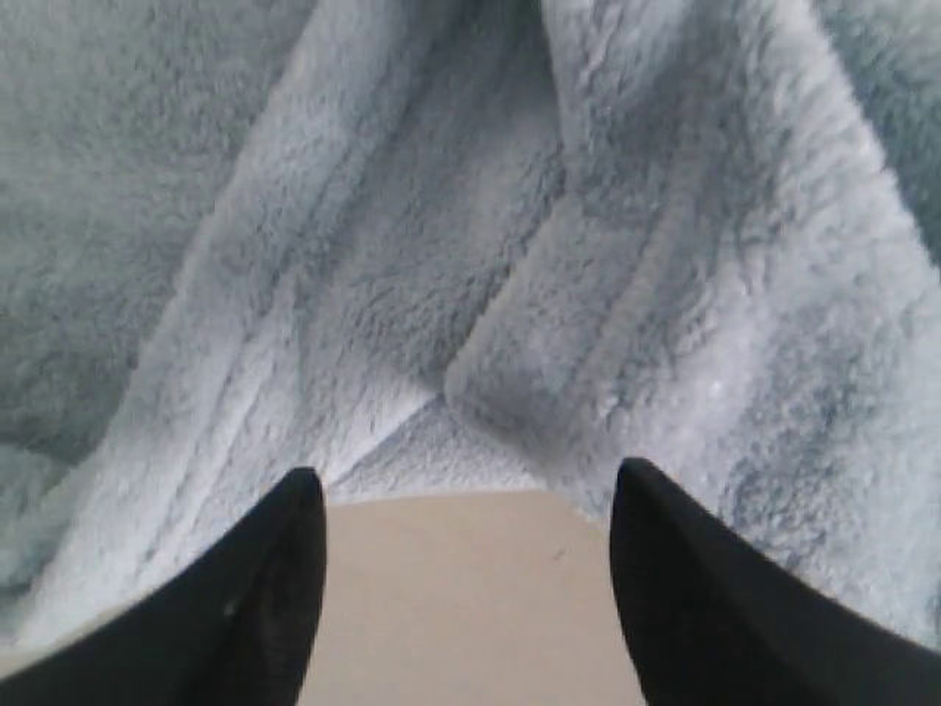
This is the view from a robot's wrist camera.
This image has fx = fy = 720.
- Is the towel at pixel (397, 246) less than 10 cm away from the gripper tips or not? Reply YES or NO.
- YES
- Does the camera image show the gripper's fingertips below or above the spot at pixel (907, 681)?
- above
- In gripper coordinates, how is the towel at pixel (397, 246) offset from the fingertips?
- 1.5 cm left; 3.0 cm up; 6.2 cm forward
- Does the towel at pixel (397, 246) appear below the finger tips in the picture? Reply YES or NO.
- NO
